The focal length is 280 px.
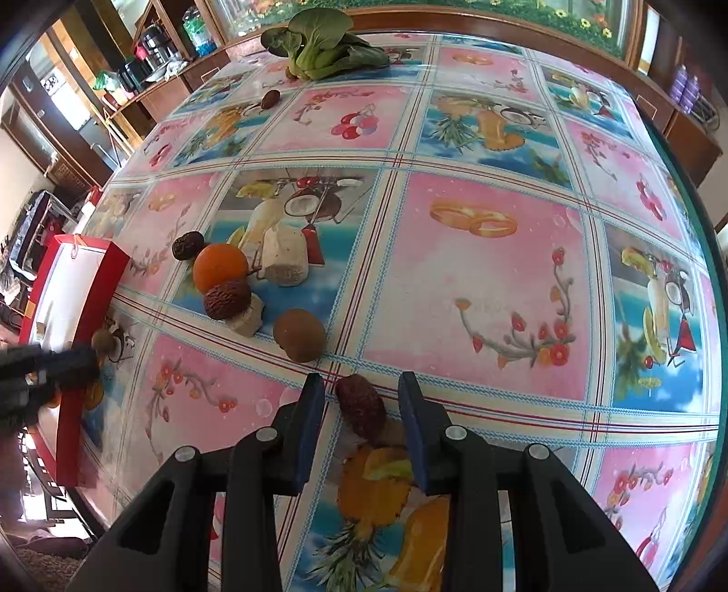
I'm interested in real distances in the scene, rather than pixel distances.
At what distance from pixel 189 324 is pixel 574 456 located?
24.1 centimetres

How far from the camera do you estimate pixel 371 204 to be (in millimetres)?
168

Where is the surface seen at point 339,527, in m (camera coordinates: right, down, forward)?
(-0.011, 0.106, 0.105)

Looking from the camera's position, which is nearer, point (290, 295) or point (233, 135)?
point (290, 295)

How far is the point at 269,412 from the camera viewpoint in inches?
5.20

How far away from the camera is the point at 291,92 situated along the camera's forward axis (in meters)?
0.261

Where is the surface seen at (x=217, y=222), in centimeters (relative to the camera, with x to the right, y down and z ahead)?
(-11.1, -6.6, 19.0)

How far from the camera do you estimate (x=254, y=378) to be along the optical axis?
0.140 meters

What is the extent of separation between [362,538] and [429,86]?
0.372 meters

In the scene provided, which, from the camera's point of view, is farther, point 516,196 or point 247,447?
point 516,196

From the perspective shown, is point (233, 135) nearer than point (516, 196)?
No

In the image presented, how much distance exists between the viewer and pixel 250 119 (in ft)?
0.816

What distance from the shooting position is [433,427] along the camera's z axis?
8.3cm

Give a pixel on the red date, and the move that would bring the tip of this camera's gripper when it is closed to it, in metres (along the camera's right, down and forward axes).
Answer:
(361, 410), offset (-0.001, 0.008, -0.013)

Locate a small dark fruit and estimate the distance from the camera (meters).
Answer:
[271,98], 0.246 meters

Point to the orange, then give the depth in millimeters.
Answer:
(220,268), 137 millimeters

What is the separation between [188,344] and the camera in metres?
0.155

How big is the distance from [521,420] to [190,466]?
13.6 centimetres

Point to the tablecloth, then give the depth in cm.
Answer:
(492,291), 13.6 cm

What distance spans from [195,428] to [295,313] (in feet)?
0.316

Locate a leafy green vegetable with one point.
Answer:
(323, 43)

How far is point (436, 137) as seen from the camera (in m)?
0.185
